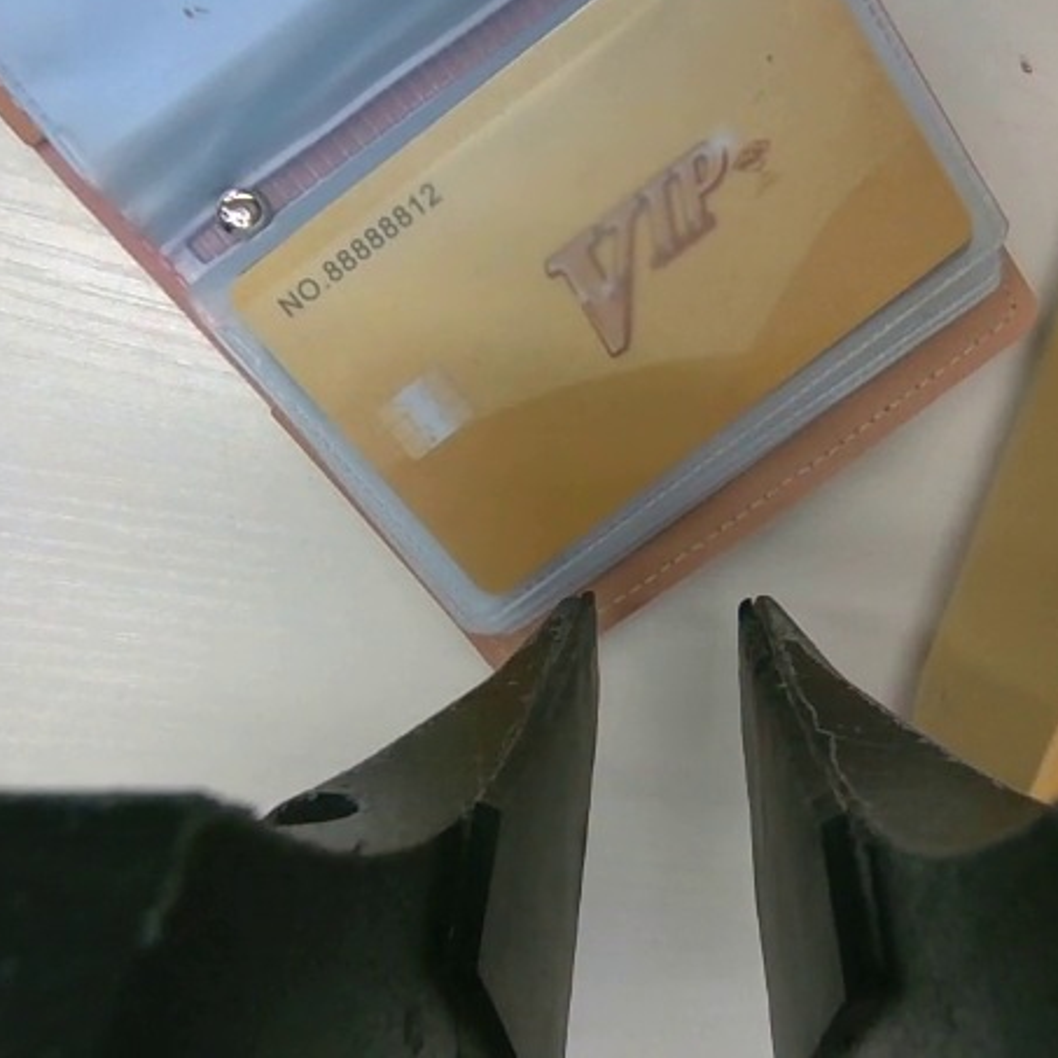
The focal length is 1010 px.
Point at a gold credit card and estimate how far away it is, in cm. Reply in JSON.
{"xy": [671, 204], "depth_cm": 13.3}
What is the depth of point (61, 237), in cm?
13.5
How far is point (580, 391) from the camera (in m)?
0.138
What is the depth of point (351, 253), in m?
0.130
